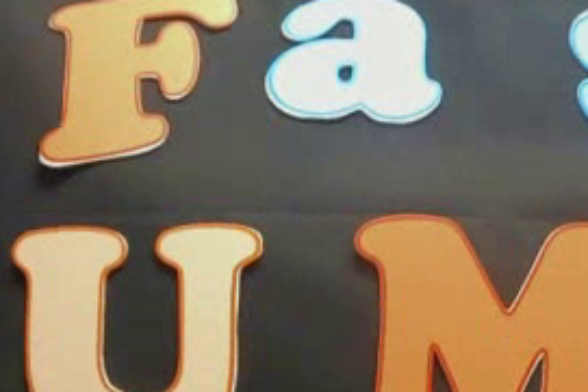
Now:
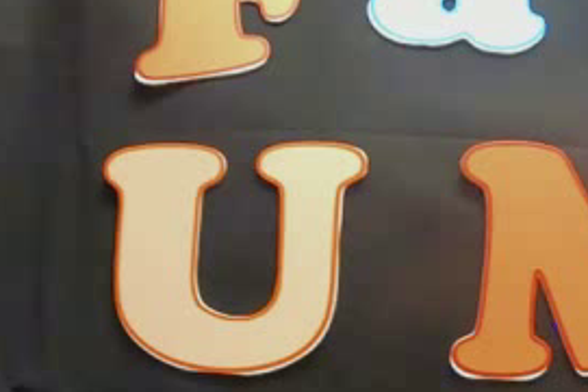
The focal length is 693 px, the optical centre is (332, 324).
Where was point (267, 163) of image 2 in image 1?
[166, 246]
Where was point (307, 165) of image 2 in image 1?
[204, 248]
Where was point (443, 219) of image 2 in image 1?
[339, 297]
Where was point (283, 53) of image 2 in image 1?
[181, 131]
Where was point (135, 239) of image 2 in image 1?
[43, 323]
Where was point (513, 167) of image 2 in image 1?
[406, 243]
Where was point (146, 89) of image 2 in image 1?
[50, 171]
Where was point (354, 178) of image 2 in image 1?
[250, 260]
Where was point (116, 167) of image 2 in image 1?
[23, 251]
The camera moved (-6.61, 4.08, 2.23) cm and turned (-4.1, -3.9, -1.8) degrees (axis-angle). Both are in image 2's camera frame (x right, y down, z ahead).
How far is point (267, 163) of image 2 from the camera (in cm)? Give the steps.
Match in image 1: (166, 246)
Lens distortion: too large to triangulate
Depth by eye ≈ 80.7 cm
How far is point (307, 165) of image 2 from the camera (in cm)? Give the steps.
Match in image 1: (204, 248)
Lens distortion: too large to triangulate
Depth by eye ≈ 80.5 cm
